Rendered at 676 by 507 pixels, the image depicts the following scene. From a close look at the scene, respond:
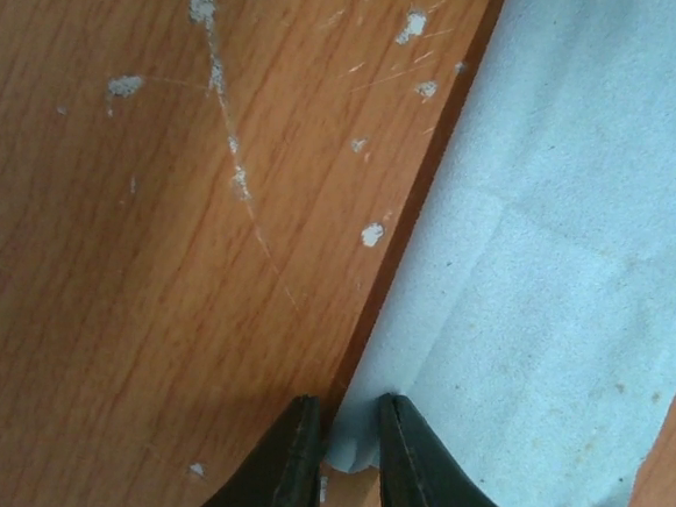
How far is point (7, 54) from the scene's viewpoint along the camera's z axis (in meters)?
0.086

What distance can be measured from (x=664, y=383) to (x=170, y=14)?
0.128 metres

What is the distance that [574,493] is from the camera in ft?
0.329

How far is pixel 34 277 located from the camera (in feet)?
0.298

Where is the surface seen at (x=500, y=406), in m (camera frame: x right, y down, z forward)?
(0.035, 0.033, 0.096)

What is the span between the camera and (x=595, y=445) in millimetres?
99

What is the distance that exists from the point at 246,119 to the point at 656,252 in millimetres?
89

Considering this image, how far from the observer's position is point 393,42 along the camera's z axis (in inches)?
3.46

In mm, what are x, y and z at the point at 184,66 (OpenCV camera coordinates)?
(-29, -36, 87)

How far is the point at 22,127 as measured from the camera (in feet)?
0.287

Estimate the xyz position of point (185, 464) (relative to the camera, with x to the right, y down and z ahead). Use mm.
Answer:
(-33, 45, 97)

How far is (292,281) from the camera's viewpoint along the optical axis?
3.65 inches

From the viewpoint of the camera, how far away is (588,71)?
0.292ft

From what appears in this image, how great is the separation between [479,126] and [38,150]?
3.39 inches

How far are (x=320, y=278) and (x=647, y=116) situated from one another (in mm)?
74

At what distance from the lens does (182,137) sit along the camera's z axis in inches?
3.49

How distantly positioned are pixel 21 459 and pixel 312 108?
95 mm

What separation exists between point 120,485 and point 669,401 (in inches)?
4.79
